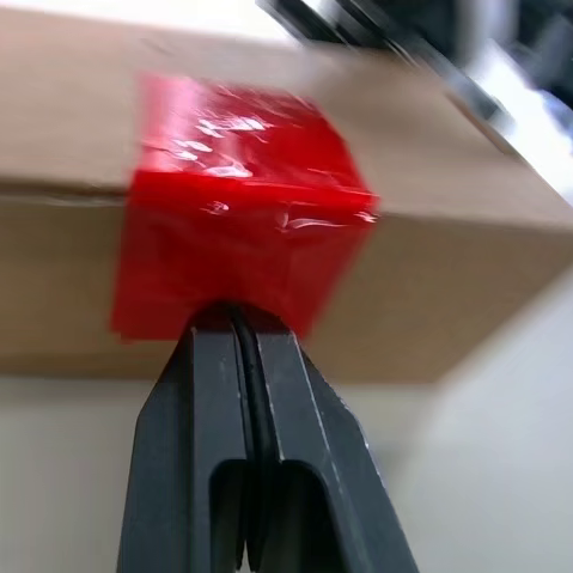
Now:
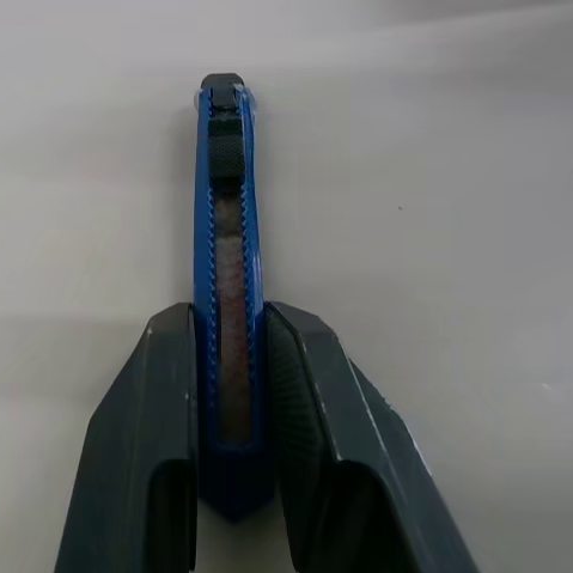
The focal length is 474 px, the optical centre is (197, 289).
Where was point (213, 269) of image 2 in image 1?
moved
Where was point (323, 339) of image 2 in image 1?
on the gripper
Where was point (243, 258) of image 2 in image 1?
moved
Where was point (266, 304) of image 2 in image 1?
on the gripper
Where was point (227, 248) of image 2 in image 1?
moved
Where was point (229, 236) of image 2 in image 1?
moved
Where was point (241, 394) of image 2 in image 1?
moved
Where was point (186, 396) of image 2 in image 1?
on the gripper
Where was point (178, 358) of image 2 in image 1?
on the gripper
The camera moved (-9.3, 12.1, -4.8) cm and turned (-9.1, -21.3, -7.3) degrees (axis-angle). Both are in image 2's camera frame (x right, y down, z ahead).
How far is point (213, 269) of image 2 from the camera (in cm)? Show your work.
Same point in image 1: it moved, so can't triangulate
Depth ≈ 9.9 cm
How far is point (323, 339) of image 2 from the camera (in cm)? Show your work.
Same point in image 1: it moves with the camera, so can't triangulate
Depth ≈ 7.4 cm
